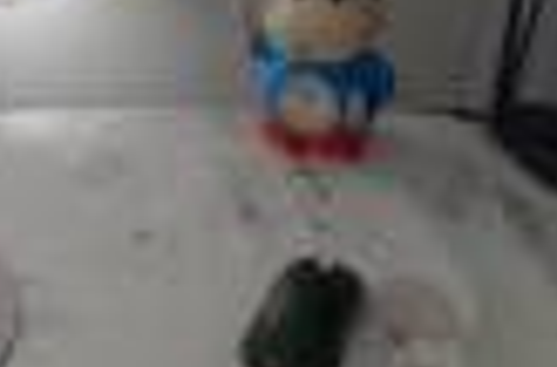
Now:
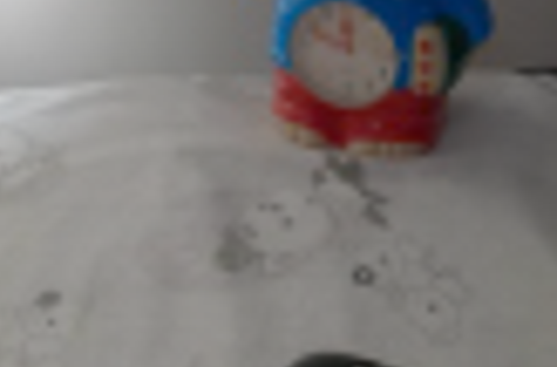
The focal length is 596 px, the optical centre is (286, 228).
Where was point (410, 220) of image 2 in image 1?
[344, 198]
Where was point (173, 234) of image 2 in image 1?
[211, 203]
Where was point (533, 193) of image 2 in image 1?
[416, 187]
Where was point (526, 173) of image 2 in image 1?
[413, 175]
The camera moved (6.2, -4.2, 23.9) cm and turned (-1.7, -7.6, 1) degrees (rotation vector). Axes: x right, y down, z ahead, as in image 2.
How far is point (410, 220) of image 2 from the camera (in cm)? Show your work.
Same point in image 1: (344, 198)
Lens distortion: small
With the camera's turn undone = (344, 198) rotated by (1.7, 7.6, -1) degrees = (425, 178)
Parallax in y = 178 - 220 = -42 px
Pixels from centre = 178 - 228 = -50 px
Depth = (focal length * move down - pixels from centre * move ahead) / parallax = (596 * (-4.2) - (-50) * 23.9) / (-42) = (-2503.2 - (-1195)) / (-42) = -1308.2 / (-42) = 31.1 cm
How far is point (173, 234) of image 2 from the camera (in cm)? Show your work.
Same point in image 1: (211, 203)
Lens distortion: small
With the camera's turn undone = (211, 203) rotated by (1.7, 7.6, -1) degrees = (290, 186)
Parallax in x = 290 - 173 = 117 px
Pixels from centre = 290 - 286 = 4 px
Depth = (focal length * move right - pixels from centre * move ahead) / parallax = (596 * 6.2 - 4 * 23.9) / 117 = (3695.2 - 95.6) / 117 = 3599.6 / 117 = 30.8 cm
